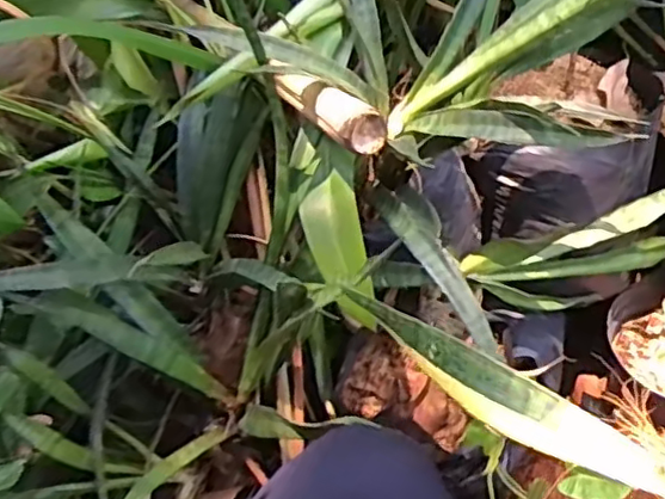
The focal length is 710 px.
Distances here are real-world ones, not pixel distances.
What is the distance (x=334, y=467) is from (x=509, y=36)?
37.6 centimetres

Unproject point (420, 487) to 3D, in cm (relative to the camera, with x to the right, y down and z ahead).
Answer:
(5.4, 13.8, 42.6)

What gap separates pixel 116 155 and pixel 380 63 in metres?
0.37

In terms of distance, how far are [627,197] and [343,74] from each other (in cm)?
34.6

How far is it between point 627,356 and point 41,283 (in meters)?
0.61

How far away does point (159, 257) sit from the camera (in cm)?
56.2

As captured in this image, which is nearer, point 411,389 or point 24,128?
point 411,389

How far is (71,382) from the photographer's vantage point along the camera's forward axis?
2.526 ft

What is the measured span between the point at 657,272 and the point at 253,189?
49.2cm

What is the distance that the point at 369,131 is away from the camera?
0.53 metres

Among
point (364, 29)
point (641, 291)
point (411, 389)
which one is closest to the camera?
point (364, 29)

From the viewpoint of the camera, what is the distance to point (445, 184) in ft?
2.31

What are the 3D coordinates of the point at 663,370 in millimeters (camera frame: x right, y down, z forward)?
(386, 143, 788)

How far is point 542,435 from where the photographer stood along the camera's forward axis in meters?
0.42

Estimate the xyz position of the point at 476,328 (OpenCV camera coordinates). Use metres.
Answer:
(0.109, 0.059, 0.524)

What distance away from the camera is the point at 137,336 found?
693mm

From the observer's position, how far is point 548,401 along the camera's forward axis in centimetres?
42.0

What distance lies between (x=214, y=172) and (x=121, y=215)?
0.19 meters

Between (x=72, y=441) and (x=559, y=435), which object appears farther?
(x=72, y=441)

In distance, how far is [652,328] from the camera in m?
0.82

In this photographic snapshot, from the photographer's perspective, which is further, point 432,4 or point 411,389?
point 432,4

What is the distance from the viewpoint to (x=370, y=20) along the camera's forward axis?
2.166ft

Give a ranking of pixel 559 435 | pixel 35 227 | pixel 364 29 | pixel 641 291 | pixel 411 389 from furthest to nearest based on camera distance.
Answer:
pixel 35 227, pixel 641 291, pixel 411 389, pixel 364 29, pixel 559 435
